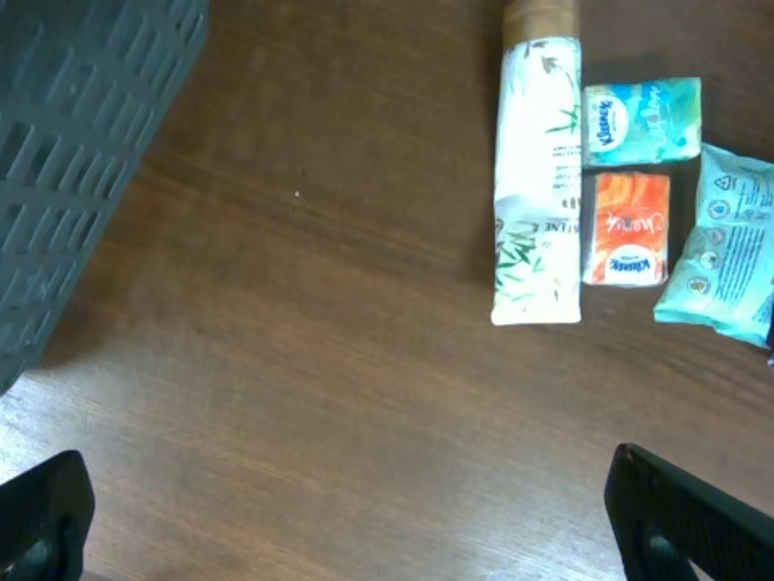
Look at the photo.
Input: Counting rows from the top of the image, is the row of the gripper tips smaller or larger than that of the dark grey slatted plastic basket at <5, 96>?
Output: The row number is larger for the gripper tips.
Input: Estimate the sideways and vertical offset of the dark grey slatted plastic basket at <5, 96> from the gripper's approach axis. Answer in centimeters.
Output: Move the gripper 13.3 cm left and 5.2 cm up.
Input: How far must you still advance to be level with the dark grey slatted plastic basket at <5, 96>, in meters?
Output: Still 0.140 m.
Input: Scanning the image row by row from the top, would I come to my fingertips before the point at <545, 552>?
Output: Yes.
